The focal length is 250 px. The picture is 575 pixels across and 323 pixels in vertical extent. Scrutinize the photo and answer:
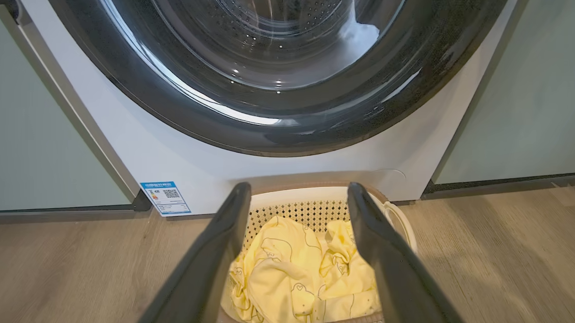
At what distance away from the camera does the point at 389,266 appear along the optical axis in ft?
0.206

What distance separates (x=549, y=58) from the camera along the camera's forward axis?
0.320 meters

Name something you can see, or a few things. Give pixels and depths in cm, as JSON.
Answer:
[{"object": "dark plinth", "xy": [510, 185], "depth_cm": 57.4}]

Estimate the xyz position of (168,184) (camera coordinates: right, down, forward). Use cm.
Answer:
(-23.1, 4.6, 49.8)

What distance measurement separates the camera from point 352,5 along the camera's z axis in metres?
0.286

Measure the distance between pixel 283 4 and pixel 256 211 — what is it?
342 mm

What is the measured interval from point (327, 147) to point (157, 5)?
27.8cm

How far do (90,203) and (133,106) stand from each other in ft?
1.018

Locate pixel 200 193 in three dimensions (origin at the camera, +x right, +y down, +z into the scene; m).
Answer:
(-0.177, 0.067, 0.519)

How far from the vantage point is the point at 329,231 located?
47.9 cm

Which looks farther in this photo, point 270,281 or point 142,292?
point 142,292

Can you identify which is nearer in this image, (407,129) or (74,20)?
(74,20)

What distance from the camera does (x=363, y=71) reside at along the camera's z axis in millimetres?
308

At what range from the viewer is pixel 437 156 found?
45.9 cm

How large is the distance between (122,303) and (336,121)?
1.726ft

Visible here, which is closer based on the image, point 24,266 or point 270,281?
point 270,281

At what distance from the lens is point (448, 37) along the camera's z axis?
26.3cm

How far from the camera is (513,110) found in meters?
0.385
